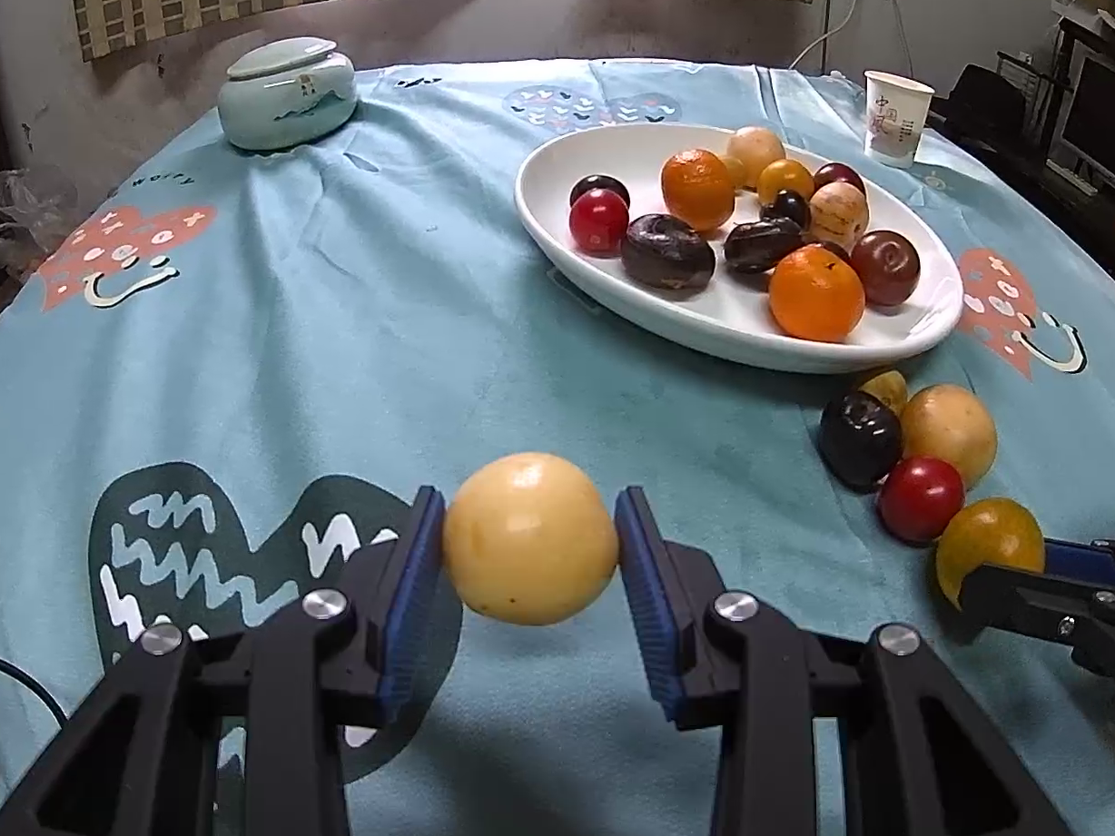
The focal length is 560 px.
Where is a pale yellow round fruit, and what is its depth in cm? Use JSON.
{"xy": [530, 545], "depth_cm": 10.2}
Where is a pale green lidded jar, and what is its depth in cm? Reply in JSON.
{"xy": [288, 93], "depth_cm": 41.3}
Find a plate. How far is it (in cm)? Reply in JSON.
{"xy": [719, 336], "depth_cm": 19.4}
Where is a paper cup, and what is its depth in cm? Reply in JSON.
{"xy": [898, 118], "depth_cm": 39.7}
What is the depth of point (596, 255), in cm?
27.8
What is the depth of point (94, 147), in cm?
98.3
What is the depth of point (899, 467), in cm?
16.4
